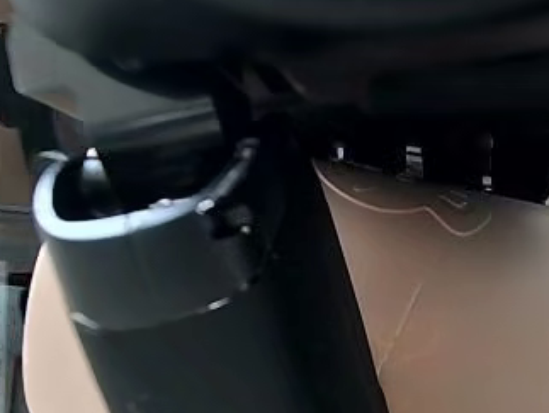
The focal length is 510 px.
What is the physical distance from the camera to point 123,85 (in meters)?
0.059

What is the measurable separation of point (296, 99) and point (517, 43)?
0.025 meters

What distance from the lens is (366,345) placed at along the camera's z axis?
73 mm

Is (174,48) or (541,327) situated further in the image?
(541,327)

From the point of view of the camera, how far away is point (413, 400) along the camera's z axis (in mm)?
81

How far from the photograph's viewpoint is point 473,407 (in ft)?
0.265

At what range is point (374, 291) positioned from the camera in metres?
0.089

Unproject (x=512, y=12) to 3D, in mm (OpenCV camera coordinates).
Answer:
(22, -18, 46)

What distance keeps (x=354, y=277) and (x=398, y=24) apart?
50 mm

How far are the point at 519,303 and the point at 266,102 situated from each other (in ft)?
0.191

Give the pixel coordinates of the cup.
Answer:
[519,357]

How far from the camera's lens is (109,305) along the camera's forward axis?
5.5 centimetres

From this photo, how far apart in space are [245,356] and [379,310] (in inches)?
1.57

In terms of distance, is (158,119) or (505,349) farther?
(505,349)

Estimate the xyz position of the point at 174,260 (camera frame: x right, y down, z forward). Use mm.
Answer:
(-10, 6, 53)

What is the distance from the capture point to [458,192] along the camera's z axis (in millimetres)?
98

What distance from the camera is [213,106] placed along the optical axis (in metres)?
0.057
